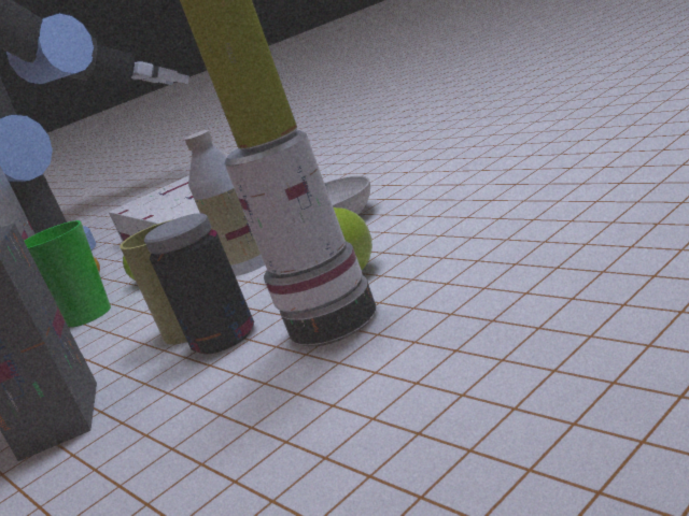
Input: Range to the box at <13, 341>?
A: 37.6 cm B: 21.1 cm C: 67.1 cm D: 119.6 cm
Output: C
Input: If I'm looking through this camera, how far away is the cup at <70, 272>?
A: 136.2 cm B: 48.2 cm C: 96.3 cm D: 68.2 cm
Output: C
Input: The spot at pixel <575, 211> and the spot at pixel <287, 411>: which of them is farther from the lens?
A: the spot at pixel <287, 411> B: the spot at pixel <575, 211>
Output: B
